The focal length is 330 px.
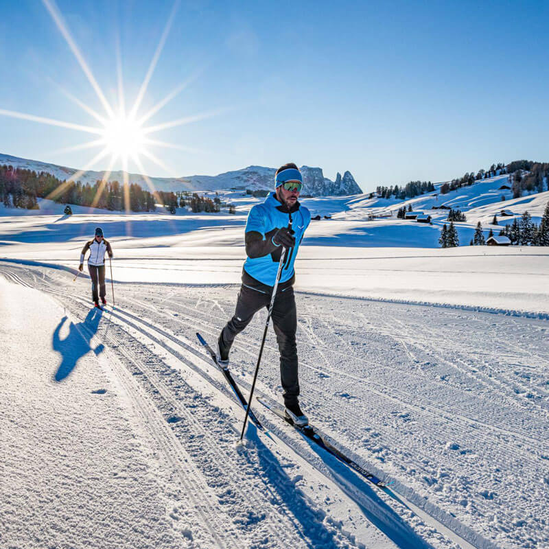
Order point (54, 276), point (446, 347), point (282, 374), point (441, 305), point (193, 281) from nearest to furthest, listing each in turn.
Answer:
point (282, 374) → point (446, 347) → point (441, 305) → point (193, 281) → point (54, 276)

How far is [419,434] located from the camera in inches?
115

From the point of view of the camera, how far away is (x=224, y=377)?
4.04 m

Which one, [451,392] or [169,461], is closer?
[169,461]

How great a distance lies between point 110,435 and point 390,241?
153ft

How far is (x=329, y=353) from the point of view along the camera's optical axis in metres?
4.83

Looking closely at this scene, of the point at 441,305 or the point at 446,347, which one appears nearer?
the point at 446,347

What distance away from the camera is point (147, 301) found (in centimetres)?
878

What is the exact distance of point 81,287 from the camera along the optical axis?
1190cm

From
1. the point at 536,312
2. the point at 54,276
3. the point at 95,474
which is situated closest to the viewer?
the point at 95,474

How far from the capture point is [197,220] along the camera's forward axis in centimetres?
6384

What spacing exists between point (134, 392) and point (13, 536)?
1737mm

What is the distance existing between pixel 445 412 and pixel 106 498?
3000 mm

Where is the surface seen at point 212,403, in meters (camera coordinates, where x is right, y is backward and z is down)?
(-0.64, -3.42, 1.34)

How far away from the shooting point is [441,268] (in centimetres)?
1500

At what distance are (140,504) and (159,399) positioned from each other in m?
1.37

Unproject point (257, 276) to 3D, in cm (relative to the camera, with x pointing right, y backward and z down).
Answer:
(-17, -333, 2)

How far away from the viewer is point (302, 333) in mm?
5727

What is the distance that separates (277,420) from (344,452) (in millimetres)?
731

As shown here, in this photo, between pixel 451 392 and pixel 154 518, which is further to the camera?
pixel 451 392

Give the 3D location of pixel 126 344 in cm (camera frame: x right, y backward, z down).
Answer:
(-234, -523, 110)

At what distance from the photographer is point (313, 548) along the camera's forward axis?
190 cm

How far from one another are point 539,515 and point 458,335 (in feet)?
11.5
